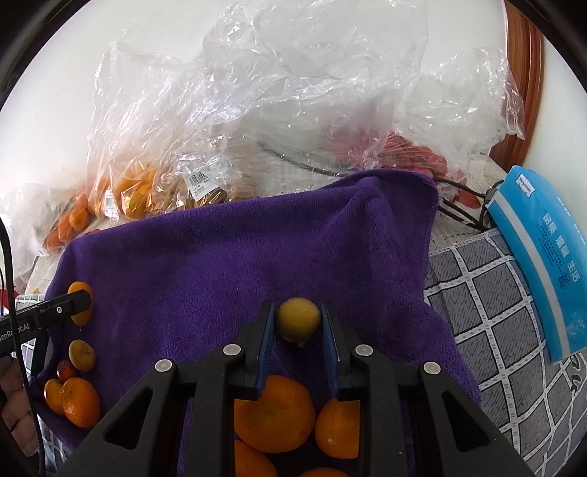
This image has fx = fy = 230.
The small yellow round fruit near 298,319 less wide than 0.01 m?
No
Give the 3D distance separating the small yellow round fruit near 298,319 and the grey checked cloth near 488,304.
0.133 m
